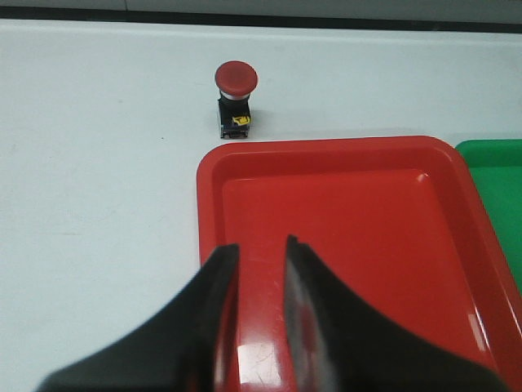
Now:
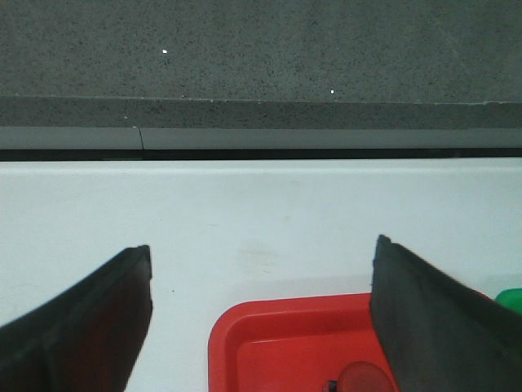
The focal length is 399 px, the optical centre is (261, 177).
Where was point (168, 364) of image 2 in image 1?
[162, 195]
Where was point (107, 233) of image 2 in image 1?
[95, 87]
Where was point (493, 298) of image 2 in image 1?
[454, 150]
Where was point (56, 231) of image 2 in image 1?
[45, 83]
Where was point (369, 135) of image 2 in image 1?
[352, 1]
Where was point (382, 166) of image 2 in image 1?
[364, 36]
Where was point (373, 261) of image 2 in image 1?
on the gripper
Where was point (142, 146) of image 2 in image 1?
[125, 7]
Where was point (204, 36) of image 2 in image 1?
out of view
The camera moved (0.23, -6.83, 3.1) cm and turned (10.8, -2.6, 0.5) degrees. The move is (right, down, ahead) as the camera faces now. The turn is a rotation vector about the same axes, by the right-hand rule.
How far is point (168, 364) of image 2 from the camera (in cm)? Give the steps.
Same point in image 1: (162, 195)
Lens distortion: small
Without the rotation = (162, 195) rotated by (-10.8, 2.6, -0.5) degrees = (179, 272)
Parallax in y = 272 - 364 = -92 px
Pixels from centre = 272 - 177 = 95 px
Depth = (focal length * move down - pixels from centre * move ahead) / parallax = (399 * (-6.83) - 95 * 3.1) / (-92) = (-2725.17 - 294.5) / (-92) = -3019.67 / (-92) = 32.8 cm
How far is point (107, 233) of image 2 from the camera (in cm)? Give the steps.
Same point in image 1: (95, 87)
Lens distortion: small
Without the rotation = (95, 87) rotated by (-10.8, 2.6, -0.5) degrees = (119, 166)
Parallax in y = 166 - 233 = -67 px
Pixels from centre = 166 - 177 = -11 px
Depth = (focal length * move down - pixels from centre * move ahead) / parallax = (399 * (-6.83) - (-11) * 3.1) / (-67) = (-2725.17 - (-34.1)) / (-67) = -2691.07 / (-67) = 40.2 cm
